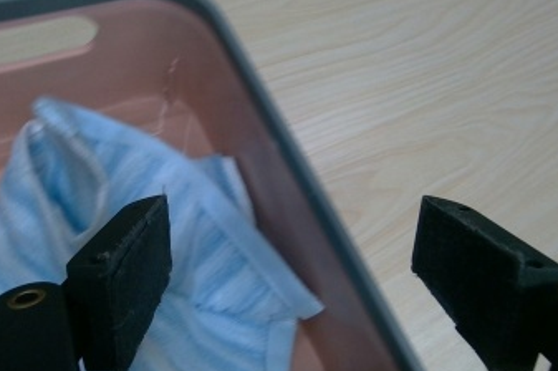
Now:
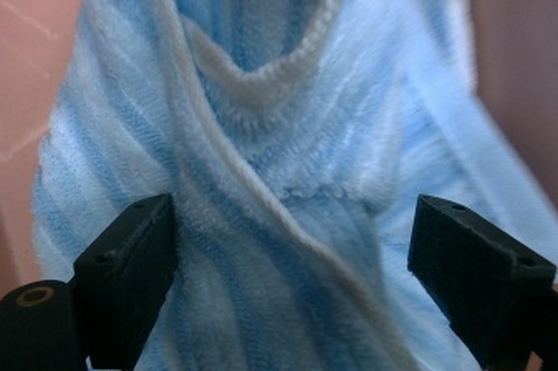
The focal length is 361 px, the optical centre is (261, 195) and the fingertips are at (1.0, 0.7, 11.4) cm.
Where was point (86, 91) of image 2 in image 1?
out of view
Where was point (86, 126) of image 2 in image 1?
out of view
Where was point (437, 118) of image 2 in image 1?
[227, 230]
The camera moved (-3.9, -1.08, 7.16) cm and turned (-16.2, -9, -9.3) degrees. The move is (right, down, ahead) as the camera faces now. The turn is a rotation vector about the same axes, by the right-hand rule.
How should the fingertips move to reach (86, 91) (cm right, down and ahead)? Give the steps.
Same point in image 1: out of view, so can't triangulate
Depth by eye ≈ 9.9 cm
Right of the camera = (x - centre x) * depth / focal length = (86 - 261) * 9.9 / 361 = -4.8 cm
Down from the camera = (y - centre y) * depth / focal length = (91 - 195) * 9.9 / 361 = -2.9 cm
From the fingertips = (right, down, depth) - fingertips = (-4.8, -2.9, 9.9) - (1.0, 0.7, 11.4) = (-5.8, -3.6, -1.5) cm
Between the fingers? no
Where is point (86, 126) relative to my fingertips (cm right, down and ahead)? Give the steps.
Same point in image 1: out of view, so can't triangulate
Depth by eye ≈ 10.0 cm
Right of the camera = (x - centre x) * depth / focal length = (86 - 261) * 10.0 / 361 = -4.8 cm
Down from the camera = (y - centre y) * depth / focal length = (126 - 195) * 10.0 / 361 = -1.9 cm
From the fingertips = (right, down, depth) - fingertips = (-4.8, -1.9, 10.0) - (1.0, 0.7, 11.4) = (-5.8, -2.6, -1.4) cm
Between the fingers? no
